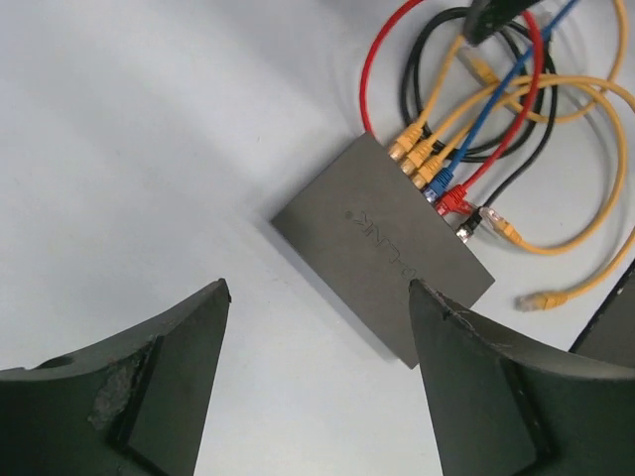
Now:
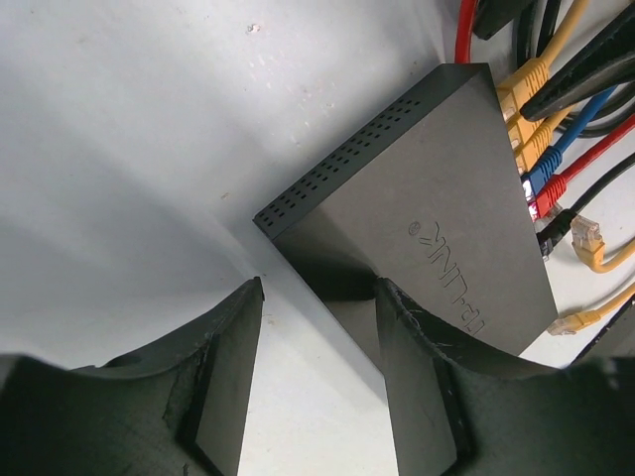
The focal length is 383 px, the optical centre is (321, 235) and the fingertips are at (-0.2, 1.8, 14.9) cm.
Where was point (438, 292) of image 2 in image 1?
[377, 255]
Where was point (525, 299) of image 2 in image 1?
[451, 264]
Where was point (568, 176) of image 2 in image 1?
[465, 184]
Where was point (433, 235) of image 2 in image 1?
[362, 219]
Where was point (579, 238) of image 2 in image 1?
[489, 222]
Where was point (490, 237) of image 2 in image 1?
[405, 220]
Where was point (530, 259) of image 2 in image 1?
[446, 235]
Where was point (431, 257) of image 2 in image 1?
[365, 231]
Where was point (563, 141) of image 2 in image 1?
[451, 164]
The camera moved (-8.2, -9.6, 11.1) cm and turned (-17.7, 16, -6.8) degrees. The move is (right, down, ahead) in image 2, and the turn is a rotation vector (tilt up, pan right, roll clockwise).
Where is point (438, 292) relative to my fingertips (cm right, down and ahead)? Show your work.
Match in image 1: (377, 255)
Lens distortion: small
Corrected for the turn = (377, 255) rotated by (17.7, -16, 6.8) degrees = (273, 134)
Disparity in x = 273 - 438 = -165 px
Pixels from centre = 273 - 321 = -48 px
Depth = (focal length × move right - pixels from centre × move ahead) / disparity = (383 × (-8.2) - (-48) × 11.1) / (-165) = (-3140.6 - (-532.8)) / (-165) = -2607.8 / (-165) = 15.8 cm
Right of the camera = (x - centre x) × depth / focal length = (438 - 321) × 15.8 / 383 = 4.8 cm
Down from the camera = (y - centre y) × depth / focal length = (292 - 235) × 15.8 / 383 = 2.4 cm
From the fingertips = (right, down, depth) - fingertips = (4.8, 2.4, 15.8) - (-0.2, 1.8, 14.9) = (5.0, 0.6, 0.9) cm
Between the fingers? maybe
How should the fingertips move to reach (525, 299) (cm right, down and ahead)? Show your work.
Match in image 1: (451, 264)
Lens distortion: small
Corrected for the turn = (451, 264) rotated by (17.7, -16, 6.8) degrees = (343, 154)
Disparity in x = 343 - 525 = -182 px
Pixels from centre = 343 - 321 = 22 px
Depth = (focal length × move right - pixels from centre × move ahead) / disparity = (383 × (-8.2) - 22 × 11.1) / (-182) = (-3140.6 - 244.2) / (-182) = -3384.8 / (-182) = 18.6 cm
Right of the camera = (x - centre x) × depth / focal length = (525 - 321) × 18.6 / 383 = 9.9 cm
Down from the camera = (y - centre y) × depth / focal length = (299 - 235) × 18.6 / 383 = 3.1 cm
From the fingertips = (right, down, depth) - fingertips = (9.9, 3.1, 18.6) - (-0.2, 1.8, 14.9) = (10.1, 1.3, 3.7) cm
Between the fingers? no
